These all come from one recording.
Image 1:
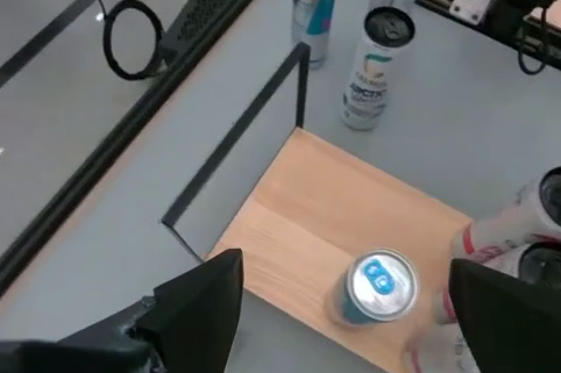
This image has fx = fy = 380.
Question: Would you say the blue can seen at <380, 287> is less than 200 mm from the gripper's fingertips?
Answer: Yes.

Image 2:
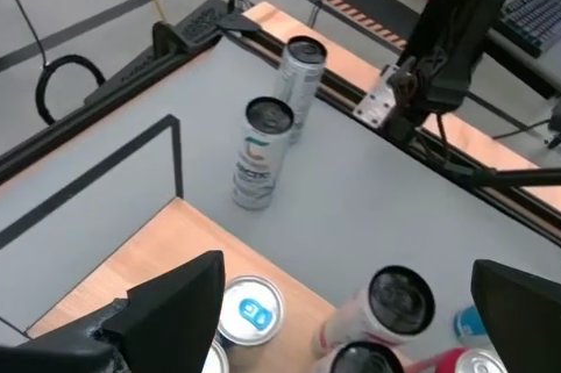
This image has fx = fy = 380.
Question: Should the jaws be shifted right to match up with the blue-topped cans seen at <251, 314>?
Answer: No.

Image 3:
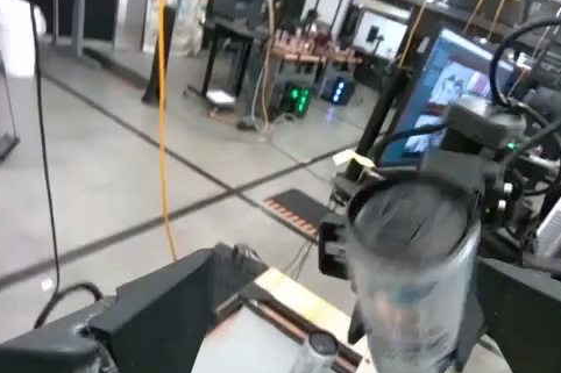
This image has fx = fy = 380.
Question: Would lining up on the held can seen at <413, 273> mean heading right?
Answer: Yes.

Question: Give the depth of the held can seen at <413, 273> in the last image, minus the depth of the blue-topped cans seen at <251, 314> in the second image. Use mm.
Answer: -115

